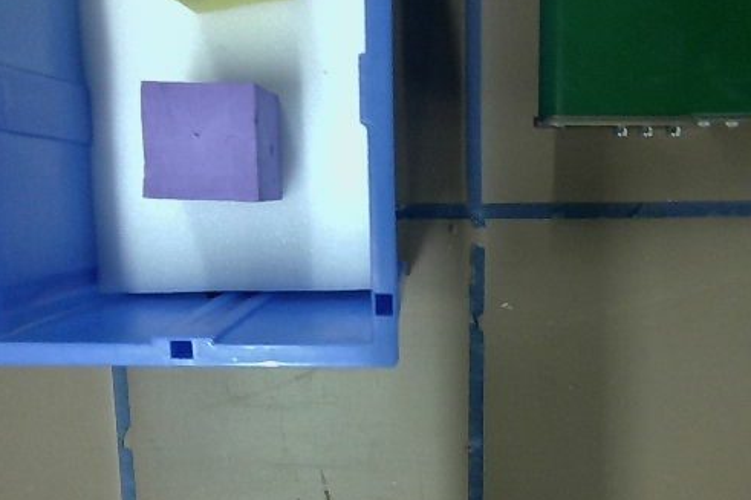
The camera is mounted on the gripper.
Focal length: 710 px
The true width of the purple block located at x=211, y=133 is 7.3cm.
